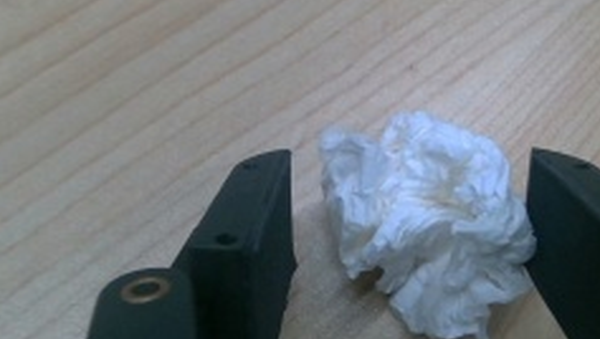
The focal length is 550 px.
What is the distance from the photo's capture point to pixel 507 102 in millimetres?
137

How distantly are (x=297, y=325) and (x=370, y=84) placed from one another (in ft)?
0.203

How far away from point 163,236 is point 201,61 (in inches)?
1.83

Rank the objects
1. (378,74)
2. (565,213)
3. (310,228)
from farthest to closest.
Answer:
(378,74) > (310,228) > (565,213)

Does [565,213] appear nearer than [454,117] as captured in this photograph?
Yes

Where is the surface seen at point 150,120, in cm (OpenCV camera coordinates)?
(-3.7, -1.2, 14.0)

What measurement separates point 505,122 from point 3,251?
0.122 meters

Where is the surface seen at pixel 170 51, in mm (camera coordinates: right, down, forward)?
(-33, -31, 147)

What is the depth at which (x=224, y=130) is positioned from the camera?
13.8 centimetres

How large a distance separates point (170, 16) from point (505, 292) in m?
0.110

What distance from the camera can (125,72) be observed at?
14.5 cm

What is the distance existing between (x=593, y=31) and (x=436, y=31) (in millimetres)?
44

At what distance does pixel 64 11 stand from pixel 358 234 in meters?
0.106

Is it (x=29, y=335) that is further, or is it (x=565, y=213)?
(x=29, y=335)

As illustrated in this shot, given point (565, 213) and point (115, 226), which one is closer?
point (565, 213)

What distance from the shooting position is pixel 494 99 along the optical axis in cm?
13.7

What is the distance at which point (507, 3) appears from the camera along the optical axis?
5.81 inches

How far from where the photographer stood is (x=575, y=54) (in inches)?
5.55

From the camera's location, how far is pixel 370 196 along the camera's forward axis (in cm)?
9.8

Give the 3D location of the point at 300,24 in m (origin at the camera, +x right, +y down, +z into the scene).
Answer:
(0.000, -0.039, 0.148)

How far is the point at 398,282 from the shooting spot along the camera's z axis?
0.099 m

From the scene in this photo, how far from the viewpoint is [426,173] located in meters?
0.098

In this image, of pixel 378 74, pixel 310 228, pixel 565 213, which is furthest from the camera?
pixel 378 74
